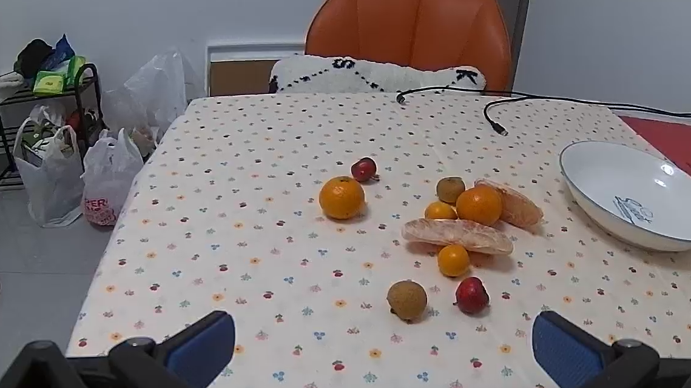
Quick one: depth of the large orange @ (341, 195)? Answer in a sentence.
Its depth is about 15.4 inches.
How wide must the gripper open to fit around the large orange @ (341, 195)? Answer in a sentence.
It's about 1.6 inches across.
Which one is farther, camera-wise: the red fruit @ (469, 294) or the white plate? Answer in a sentence.
The white plate is the farther one.
Depth of the peeled citrus segment @ (466, 233) from the viewer? Answer in a sentence.
I'd estimate 14.4 inches.
